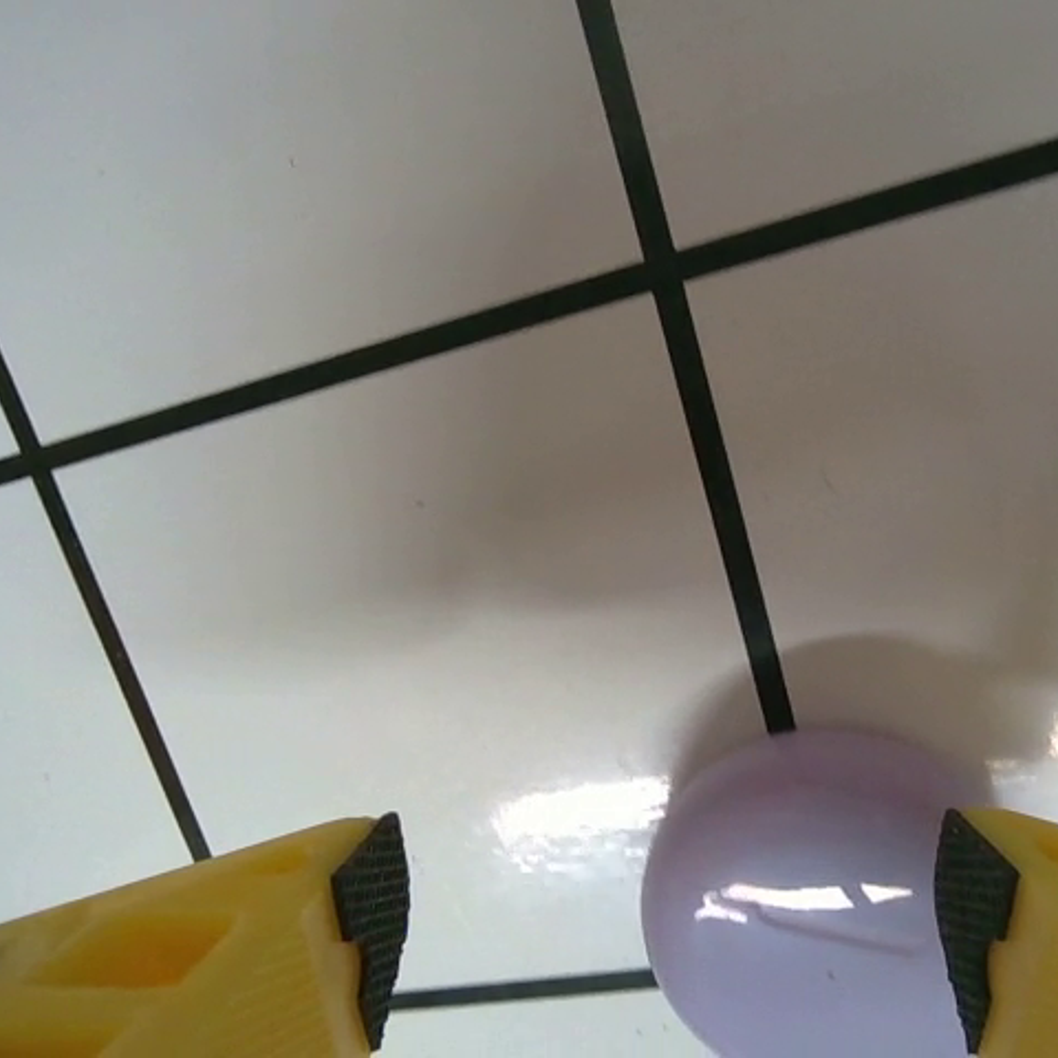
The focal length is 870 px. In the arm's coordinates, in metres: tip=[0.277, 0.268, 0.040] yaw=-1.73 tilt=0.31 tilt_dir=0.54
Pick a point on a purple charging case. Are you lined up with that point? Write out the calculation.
Purple charging case: pixel (816, 893)
Spot straight below the gripper: (709, 739)
Gap right in the picture: about 0.016 m
Gap up in the picture: about -0.015 m
Picture right, in the arm's axes = (cos(yaw), sin(yaw)) = (cos(-1.73), sin(-1.73)) = (-0.159, -0.987)
Picture up, in the arm's axes = (-sin(yaw), cos(yaw)) = (0.987, -0.159)
Move = gap right * picture right + gap up * picture up = 0.016 * (-0.159, -0.987) + (-0.015) * (0.987, -0.159) = (-0.017, -0.013) m
Goal = tip + move = (0.277, 0.268) + (-0.017, -0.013) = (0.260, 0.255) m
Distance to move = sqrt((-0.017)^2 + (-0.013)^2) = 0.021 m
Lined up (within 0.02 m)? 0.021 >= 0.02, so no
